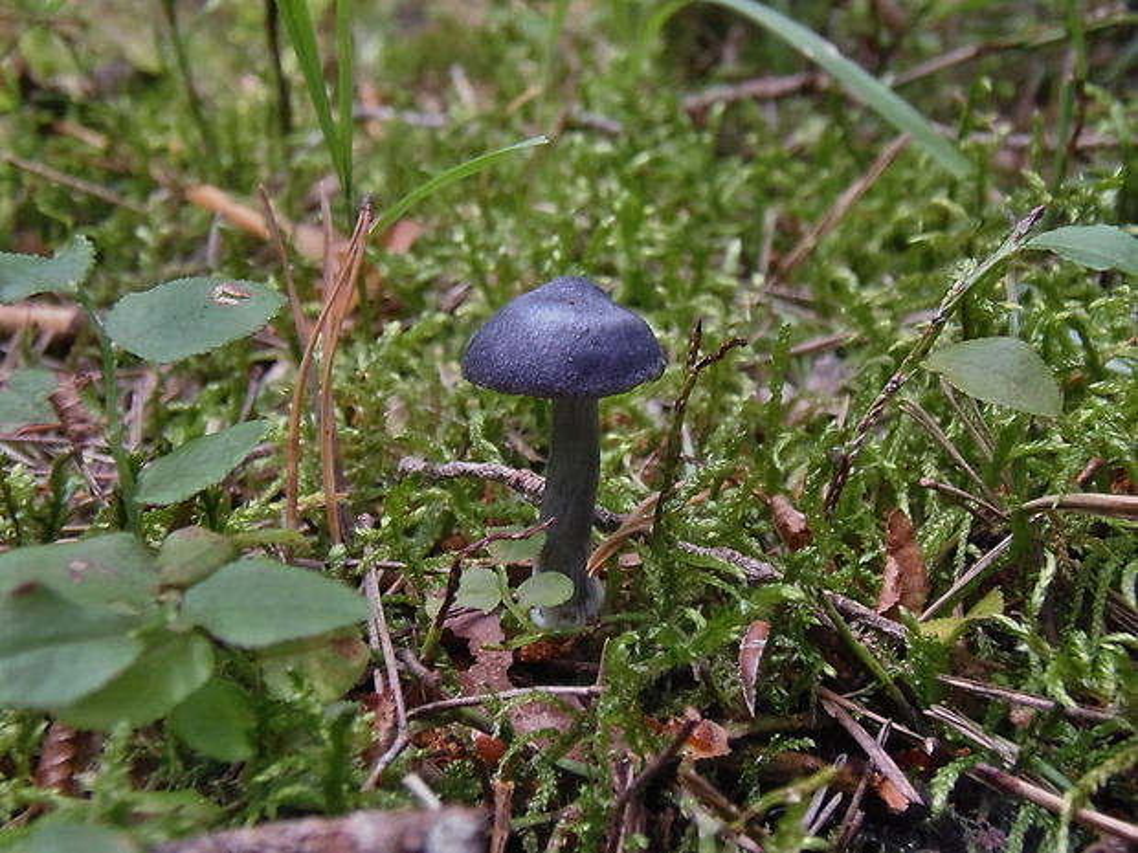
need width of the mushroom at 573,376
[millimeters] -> 24 mm
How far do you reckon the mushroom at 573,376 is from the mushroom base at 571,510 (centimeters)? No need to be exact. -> 3 cm
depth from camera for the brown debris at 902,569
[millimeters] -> 182 mm
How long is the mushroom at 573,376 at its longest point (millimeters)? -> 43 mm
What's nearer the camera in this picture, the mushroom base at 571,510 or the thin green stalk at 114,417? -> the thin green stalk
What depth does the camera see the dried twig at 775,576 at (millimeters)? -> 178 mm
